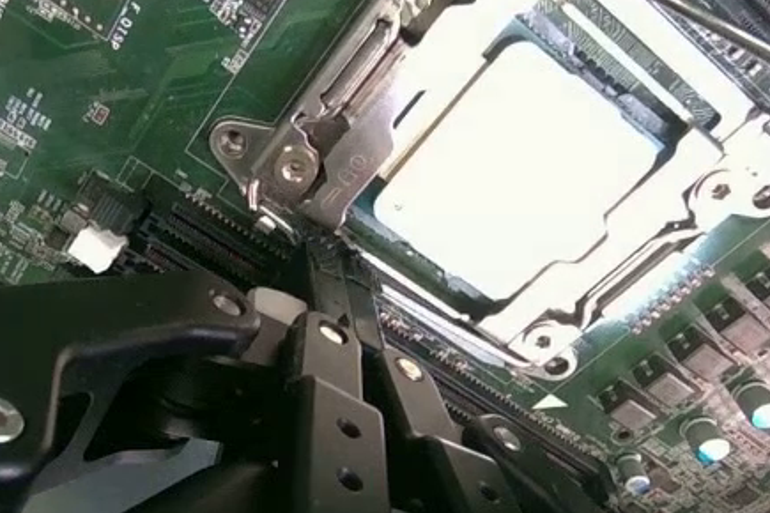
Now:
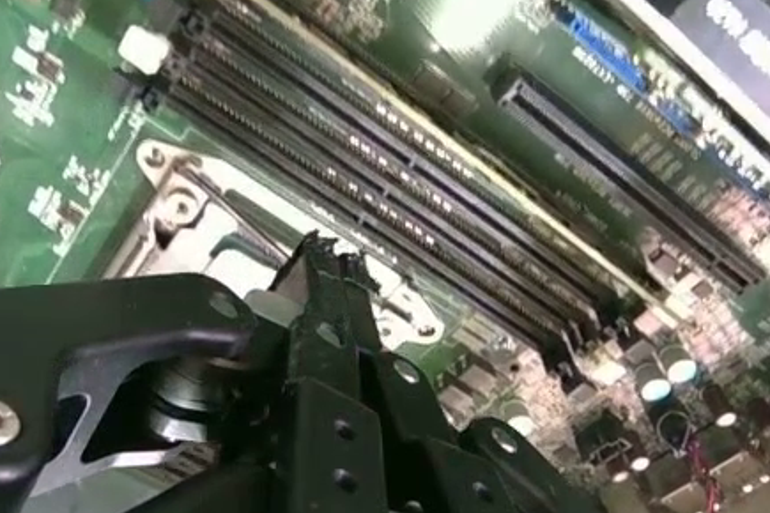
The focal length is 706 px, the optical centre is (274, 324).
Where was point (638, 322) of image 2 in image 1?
out of view
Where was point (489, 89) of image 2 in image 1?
out of view
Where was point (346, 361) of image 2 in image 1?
on the gripper
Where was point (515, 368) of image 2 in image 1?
out of view
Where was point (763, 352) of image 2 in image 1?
out of view
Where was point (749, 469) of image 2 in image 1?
out of view
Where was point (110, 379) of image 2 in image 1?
on the gripper
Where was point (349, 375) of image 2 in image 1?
on the gripper
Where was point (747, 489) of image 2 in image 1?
out of view
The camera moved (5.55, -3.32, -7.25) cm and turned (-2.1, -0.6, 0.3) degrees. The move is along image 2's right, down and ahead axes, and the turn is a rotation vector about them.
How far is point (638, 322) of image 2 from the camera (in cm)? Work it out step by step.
Match in image 1: out of view, so can't triangulate
Depth by eye ~ 19.1 cm
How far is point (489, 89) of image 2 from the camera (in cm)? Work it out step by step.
Match in image 1: out of view, so can't triangulate
Depth by eye ~ 16.7 cm
